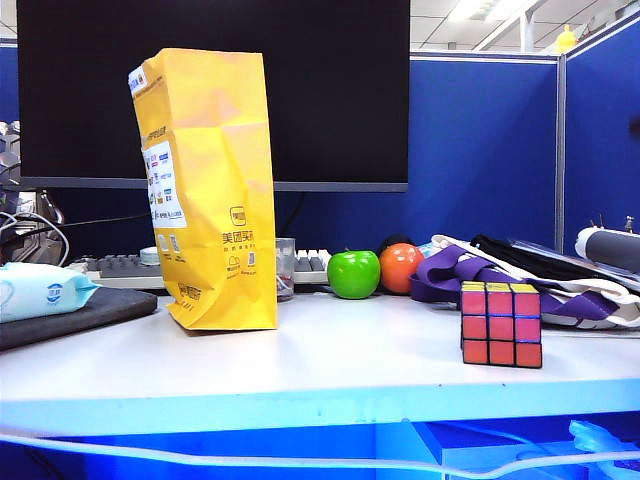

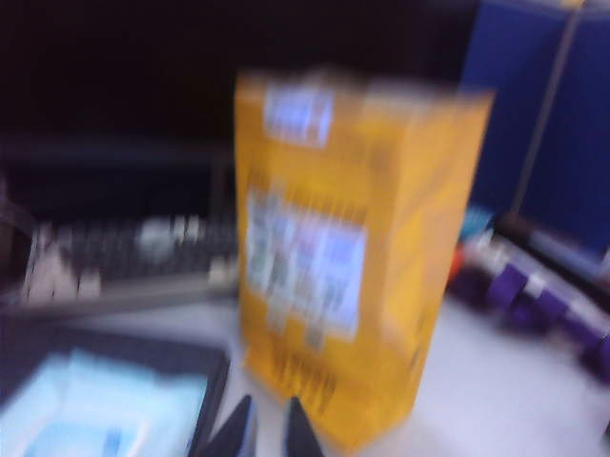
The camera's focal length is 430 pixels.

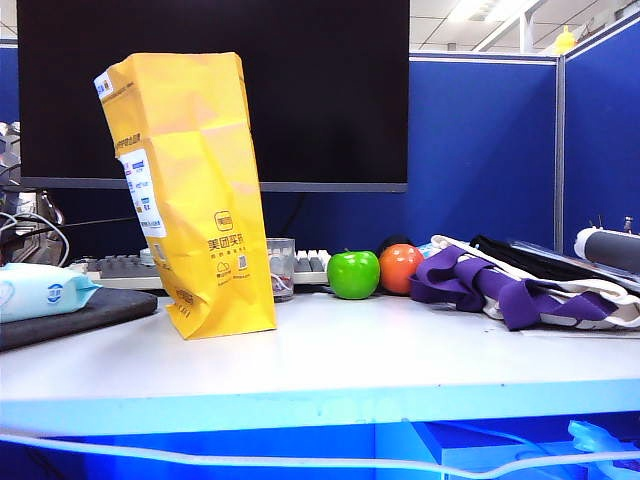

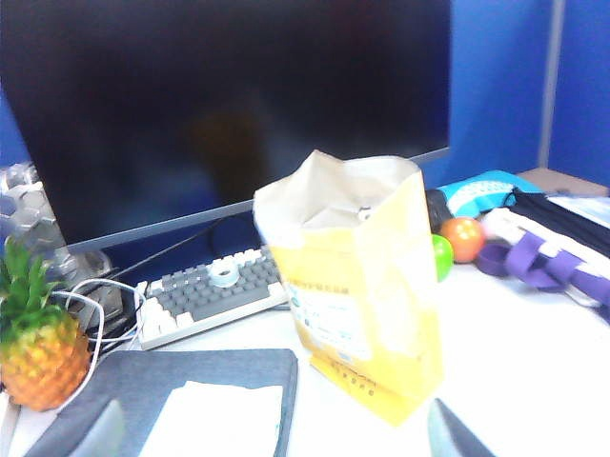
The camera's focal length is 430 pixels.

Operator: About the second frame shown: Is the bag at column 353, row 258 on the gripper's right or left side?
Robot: Compared with the jaws, the bag at column 353, row 258 is off to the right.
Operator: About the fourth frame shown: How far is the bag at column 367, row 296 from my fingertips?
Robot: The distance from the fingertips to the bag at column 367, row 296 is 11.2 inches.
